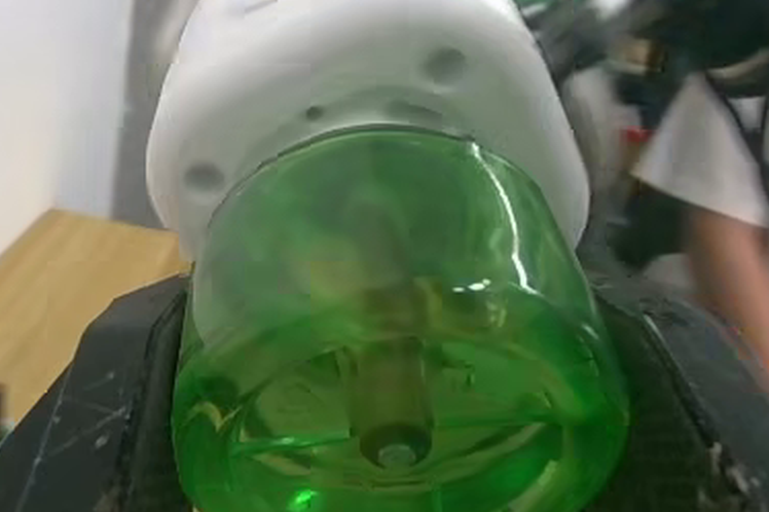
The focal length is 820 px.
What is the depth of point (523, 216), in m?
0.08
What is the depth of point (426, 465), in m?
0.07
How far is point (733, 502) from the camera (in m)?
0.06
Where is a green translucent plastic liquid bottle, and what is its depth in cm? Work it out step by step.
Position in the image: (399, 401)
Endpoints: (181, 350), (609, 350)
Size in the image = 609 - 181 = 428 px
Physical size ≈ 3.8 cm
Depth = focal length * physical size / size in the image = 820 * 3.8 / 428 = 7.3 cm
